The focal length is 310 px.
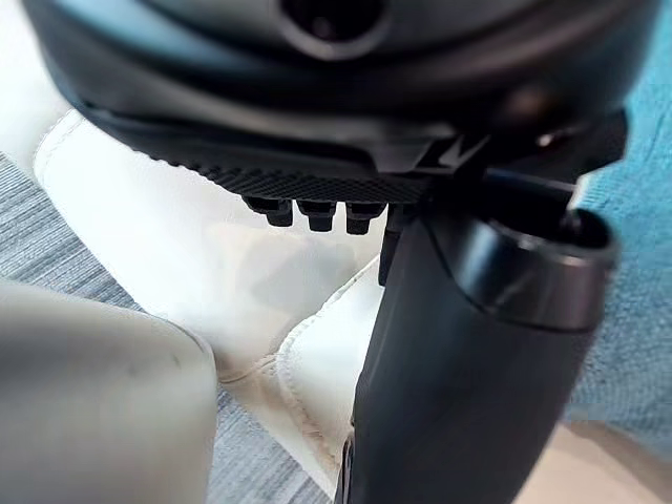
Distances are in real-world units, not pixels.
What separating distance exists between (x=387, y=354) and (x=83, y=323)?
0.379ft

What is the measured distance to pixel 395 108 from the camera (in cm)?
4.4

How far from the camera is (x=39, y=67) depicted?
0.594ft

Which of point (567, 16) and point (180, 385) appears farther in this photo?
point (180, 385)

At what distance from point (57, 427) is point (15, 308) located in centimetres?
4.4

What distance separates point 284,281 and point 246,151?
150mm

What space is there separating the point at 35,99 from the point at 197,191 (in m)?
0.117

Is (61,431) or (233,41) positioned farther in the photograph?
(61,431)

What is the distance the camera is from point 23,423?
93mm

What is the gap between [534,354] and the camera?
0.164ft

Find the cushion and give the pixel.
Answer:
(633, 347)

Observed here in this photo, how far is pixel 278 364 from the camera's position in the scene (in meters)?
0.197

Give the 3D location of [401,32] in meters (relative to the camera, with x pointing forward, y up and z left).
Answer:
(0.038, 0.029, -0.006)

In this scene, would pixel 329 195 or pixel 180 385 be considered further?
pixel 180 385

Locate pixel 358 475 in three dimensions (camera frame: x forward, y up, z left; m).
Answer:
(0.084, -0.055, -0.002)

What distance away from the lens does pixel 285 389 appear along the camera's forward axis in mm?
196

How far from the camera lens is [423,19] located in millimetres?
38

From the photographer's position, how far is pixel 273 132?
0.158 ft
